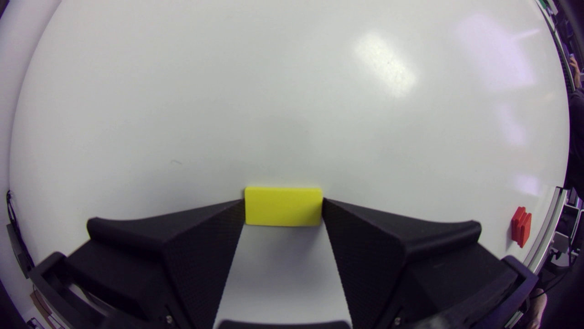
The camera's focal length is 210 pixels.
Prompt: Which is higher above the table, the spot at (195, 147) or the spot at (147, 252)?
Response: spot at (147, 252)

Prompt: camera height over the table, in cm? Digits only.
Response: 11.1

